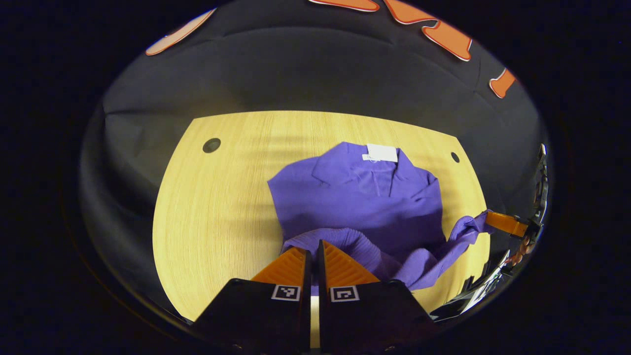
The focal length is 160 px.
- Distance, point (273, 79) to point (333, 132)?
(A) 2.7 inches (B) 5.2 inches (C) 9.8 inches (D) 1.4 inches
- (C)
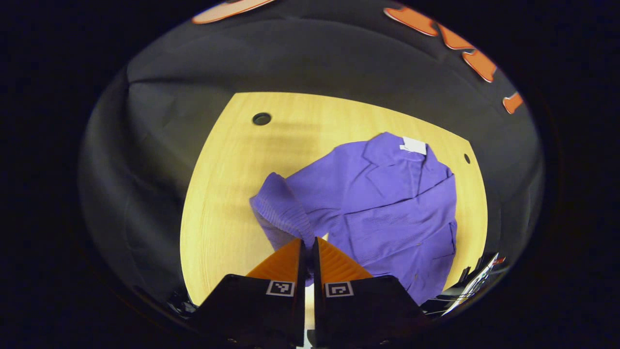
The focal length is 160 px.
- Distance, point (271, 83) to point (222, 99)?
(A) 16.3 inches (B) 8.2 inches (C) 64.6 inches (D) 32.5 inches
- (B)
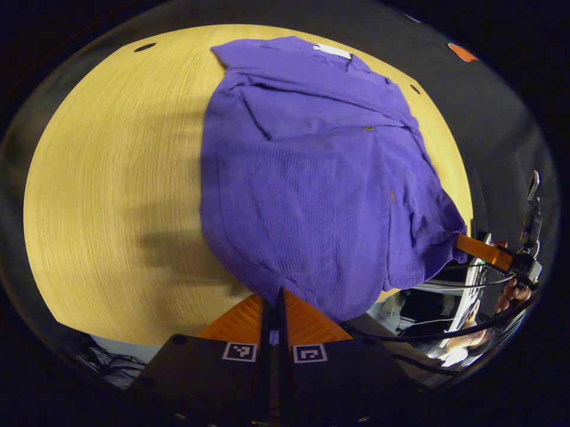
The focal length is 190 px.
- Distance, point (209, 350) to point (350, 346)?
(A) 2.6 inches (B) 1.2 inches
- (A)
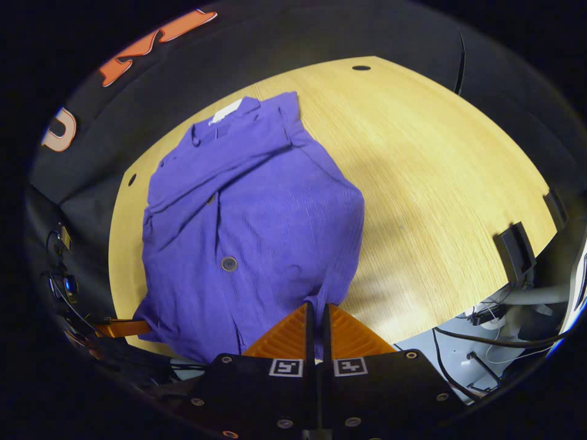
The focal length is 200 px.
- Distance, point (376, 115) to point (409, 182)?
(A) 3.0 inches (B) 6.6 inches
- (B)
